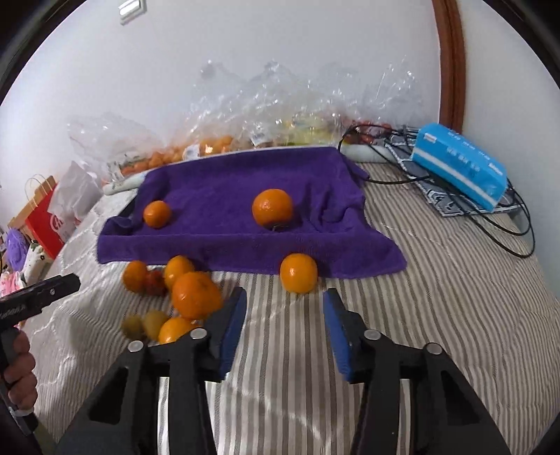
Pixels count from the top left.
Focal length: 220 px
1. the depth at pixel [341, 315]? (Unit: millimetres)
90 mm
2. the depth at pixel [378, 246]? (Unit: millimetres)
176 mm
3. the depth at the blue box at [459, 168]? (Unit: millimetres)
216 mm
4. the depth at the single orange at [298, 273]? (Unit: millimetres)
166 mm
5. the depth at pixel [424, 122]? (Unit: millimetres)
433 mm
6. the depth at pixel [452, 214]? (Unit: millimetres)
214 mm
